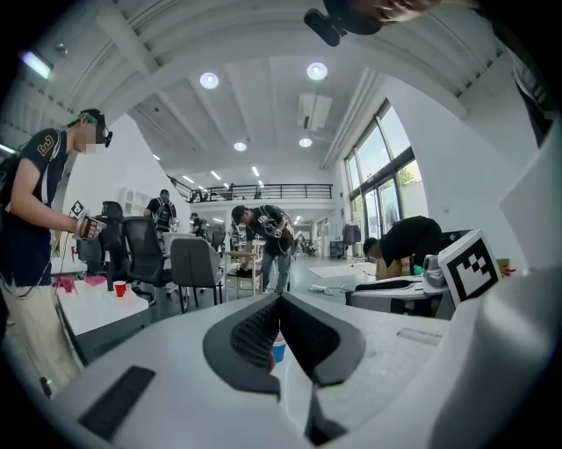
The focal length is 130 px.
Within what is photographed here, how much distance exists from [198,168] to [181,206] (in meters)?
3.065

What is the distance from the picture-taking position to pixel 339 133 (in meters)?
3.907

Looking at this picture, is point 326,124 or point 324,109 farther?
point 326,124

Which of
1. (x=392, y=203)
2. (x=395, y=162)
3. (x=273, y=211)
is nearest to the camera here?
(x=273, y=211)

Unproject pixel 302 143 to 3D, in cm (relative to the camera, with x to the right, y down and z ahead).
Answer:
(89.1, -334.9, 490.2)

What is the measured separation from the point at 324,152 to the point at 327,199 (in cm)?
236.4

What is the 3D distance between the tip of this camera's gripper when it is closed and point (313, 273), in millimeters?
3238

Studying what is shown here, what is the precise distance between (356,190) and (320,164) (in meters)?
2.464

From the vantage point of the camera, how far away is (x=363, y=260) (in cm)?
399.3

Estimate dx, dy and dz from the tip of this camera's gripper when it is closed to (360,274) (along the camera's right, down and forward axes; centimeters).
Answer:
(174.8, 106.8, 244.2)

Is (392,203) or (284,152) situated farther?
(284,152)

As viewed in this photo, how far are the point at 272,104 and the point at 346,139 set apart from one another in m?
3.021

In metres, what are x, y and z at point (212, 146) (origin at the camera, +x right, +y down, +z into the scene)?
(-3.405, -3.899, 5.635)

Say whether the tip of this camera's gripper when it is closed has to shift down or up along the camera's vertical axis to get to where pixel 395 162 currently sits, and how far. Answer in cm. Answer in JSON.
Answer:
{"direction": "up", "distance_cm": 160.0}

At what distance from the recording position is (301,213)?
19.747 ft

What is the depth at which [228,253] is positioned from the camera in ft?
4.400

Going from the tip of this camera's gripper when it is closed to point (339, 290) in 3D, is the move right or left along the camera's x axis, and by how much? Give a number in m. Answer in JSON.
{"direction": "right", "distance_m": 0.907}

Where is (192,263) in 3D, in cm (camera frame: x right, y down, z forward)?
(-69.9, 31.2, 91.1)

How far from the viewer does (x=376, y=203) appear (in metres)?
3.481

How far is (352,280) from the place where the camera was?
2.290 metres

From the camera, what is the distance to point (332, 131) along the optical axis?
4441 millimetres

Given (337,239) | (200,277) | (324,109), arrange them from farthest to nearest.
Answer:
(337,239) → (324,109) → (200,277)

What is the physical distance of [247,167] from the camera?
6.128m

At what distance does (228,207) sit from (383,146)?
6243mm

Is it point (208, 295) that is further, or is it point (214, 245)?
point (214, 245)

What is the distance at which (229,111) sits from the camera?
4.171 metres

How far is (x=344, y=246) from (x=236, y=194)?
5.472 meters
